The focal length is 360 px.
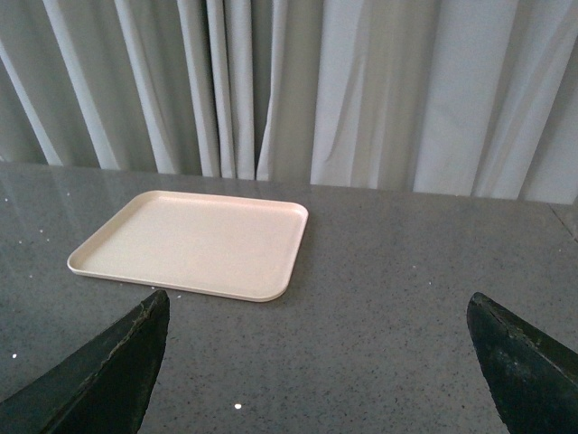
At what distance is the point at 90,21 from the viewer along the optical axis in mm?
621

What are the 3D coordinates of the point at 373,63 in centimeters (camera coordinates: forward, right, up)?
(53.7, 12.6, 23.6)

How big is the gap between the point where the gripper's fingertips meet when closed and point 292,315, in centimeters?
32.6

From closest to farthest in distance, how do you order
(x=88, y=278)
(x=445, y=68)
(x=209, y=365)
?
(x=209, y=365) → (x=88, y=278) → (x=445, y=68)

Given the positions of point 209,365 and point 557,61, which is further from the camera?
point 557,61

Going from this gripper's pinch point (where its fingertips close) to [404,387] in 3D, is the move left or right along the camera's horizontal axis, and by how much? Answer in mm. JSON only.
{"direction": "right", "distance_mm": 100}

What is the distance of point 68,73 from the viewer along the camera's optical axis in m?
0.684

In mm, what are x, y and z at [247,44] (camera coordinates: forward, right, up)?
(564, -67, 278)

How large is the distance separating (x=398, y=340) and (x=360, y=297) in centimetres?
7.2

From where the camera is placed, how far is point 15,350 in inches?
14.88

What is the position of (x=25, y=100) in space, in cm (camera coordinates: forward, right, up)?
(70.7, -52.3, 23.9)

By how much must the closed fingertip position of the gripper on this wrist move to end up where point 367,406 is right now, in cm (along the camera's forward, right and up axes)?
(22.1, 6.2, -14.4)

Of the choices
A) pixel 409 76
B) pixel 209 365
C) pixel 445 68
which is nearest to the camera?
pixel 209 365

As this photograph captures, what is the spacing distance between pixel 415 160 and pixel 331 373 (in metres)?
0.429

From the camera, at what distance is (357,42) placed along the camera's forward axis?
1.673 feet

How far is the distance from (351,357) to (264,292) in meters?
0.135

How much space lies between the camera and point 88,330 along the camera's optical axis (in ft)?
1.309

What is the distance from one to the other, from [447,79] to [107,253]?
0.563 metres

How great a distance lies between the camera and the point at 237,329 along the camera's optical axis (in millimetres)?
398

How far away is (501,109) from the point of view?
21.54 inches

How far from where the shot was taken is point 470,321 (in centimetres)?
9.9

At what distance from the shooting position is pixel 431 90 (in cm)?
55.7

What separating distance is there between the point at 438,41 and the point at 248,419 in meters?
0.546

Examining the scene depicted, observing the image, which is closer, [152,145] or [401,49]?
[401,49]

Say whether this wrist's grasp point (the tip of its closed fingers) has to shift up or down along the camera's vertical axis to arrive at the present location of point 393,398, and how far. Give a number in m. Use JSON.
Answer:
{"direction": "down", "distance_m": 0.140}

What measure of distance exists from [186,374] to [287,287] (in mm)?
159

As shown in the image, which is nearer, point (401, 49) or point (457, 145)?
point (401, 49)
